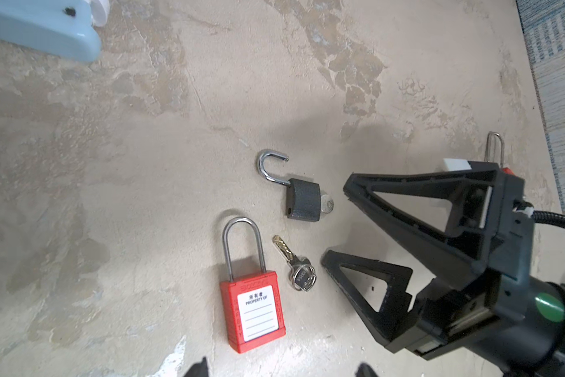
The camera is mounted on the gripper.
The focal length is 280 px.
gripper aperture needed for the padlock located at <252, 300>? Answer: 4.1 cm.
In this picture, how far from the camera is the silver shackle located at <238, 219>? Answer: 21.3 cm.
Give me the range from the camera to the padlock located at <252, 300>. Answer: 19.4 cm.
